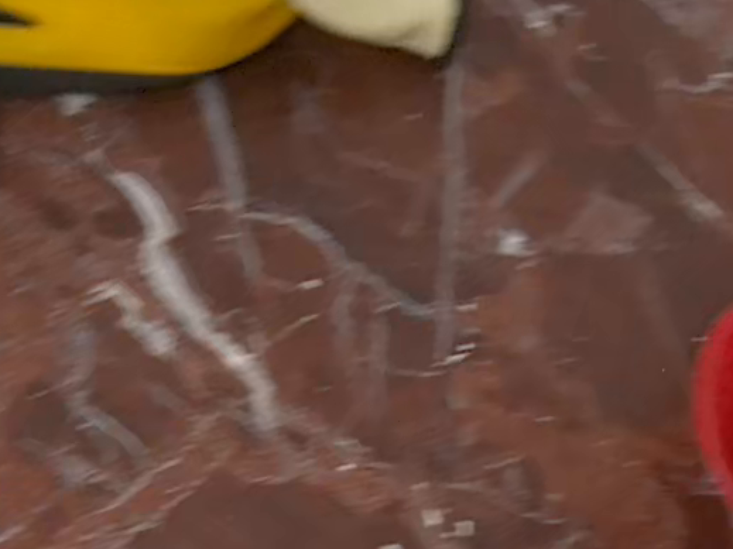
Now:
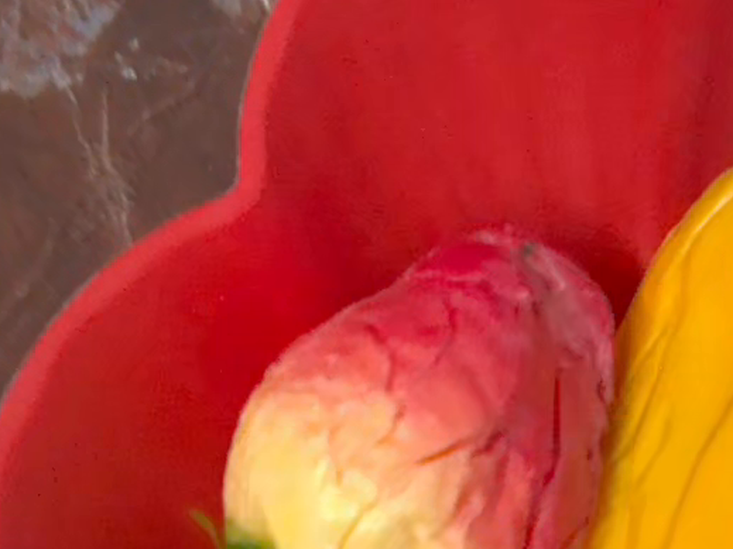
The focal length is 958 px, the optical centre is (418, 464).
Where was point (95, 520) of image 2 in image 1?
[728, 407]
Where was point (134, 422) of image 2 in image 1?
out of view
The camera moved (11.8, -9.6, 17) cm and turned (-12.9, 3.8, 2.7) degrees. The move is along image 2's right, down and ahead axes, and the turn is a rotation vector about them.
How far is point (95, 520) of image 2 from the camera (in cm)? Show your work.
Match in image 1: (728, 407)
Lens distortion: small
With the camera's turn undone = (728, 407) rotated by (12.9, -3.8, -2.7) degrees = (662, 173)
Disparity in x = 662 - 95 = 567 px
Pixels from centre = 662 - 418 = 244 px
Depth = (focal length * move right - pixels from centre * move ahead) / disparity = (958 * 11.8 - 244 * 17) / 567 = (11304.4 - 4148) / 567 = 7156.4 / 567 = 12.6 cm
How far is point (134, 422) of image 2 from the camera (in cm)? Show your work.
Match in image 1: out of view, so can't triangulate
Depth ≈ 13.0 cm
